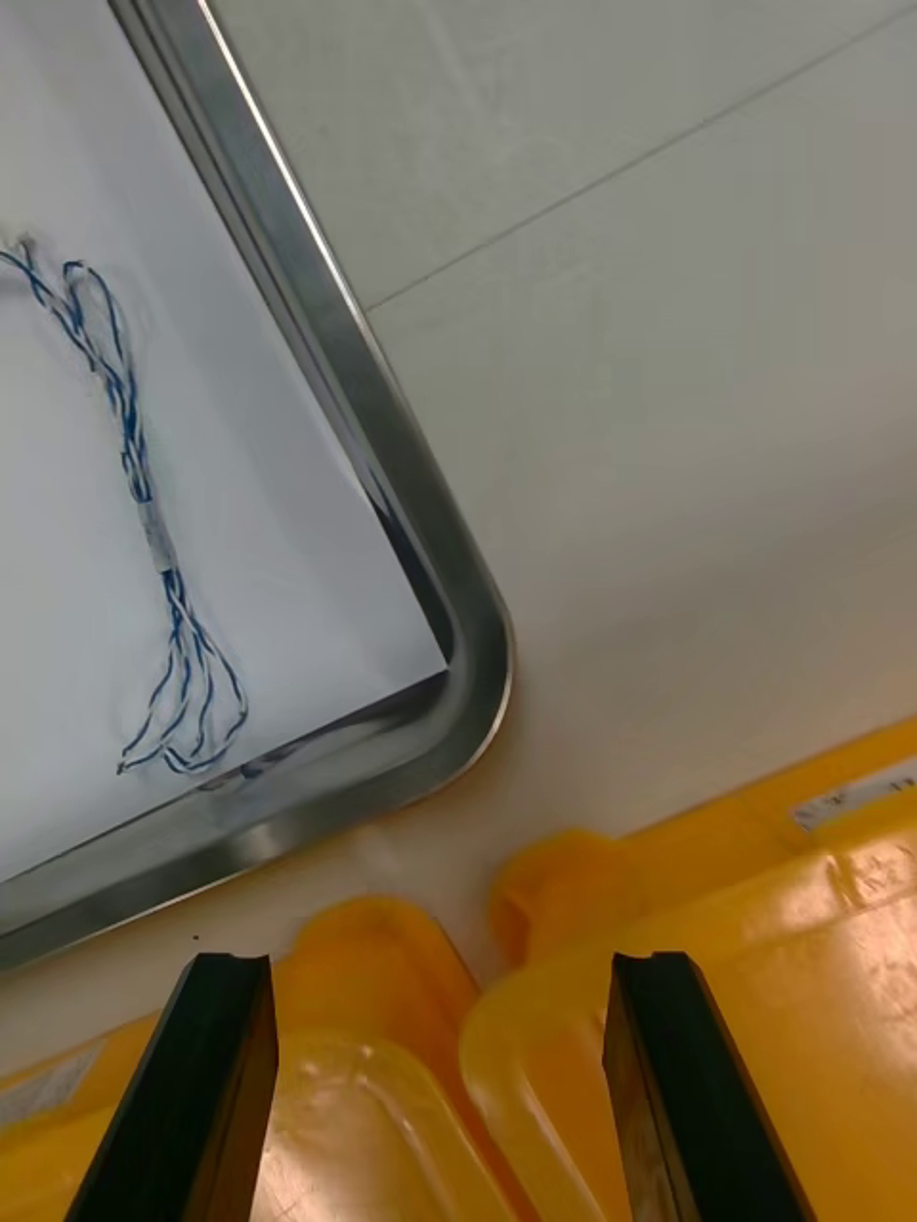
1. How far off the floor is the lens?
Approximately 20.9cm.
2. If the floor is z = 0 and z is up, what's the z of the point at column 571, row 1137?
Approximately 6.4cm.
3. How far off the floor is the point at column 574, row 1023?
Approximately 6.9cm.
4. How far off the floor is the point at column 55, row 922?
Approximately 3.2cm.
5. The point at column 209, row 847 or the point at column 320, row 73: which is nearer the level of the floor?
The point at column 320, row 73.
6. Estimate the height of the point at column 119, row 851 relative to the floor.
Approximately 1.7cm.
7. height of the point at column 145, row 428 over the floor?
Approximately 0.0cm.
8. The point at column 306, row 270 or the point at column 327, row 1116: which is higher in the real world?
The point at column 327, row 1116.
